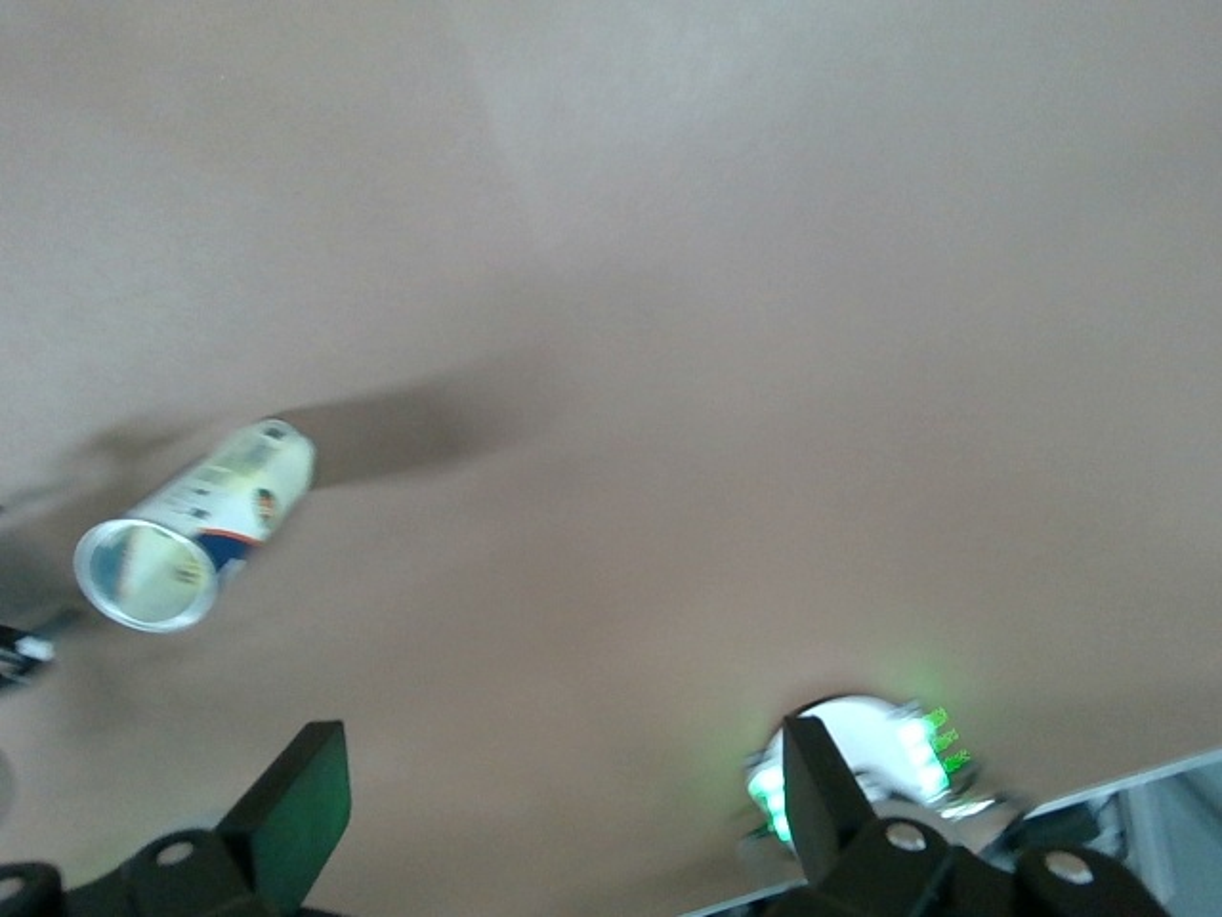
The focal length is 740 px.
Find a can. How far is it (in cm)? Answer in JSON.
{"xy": [155, 568], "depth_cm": 50.0}
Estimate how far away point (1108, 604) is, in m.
0.732
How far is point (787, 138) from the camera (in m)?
0.563
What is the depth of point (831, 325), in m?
0.618
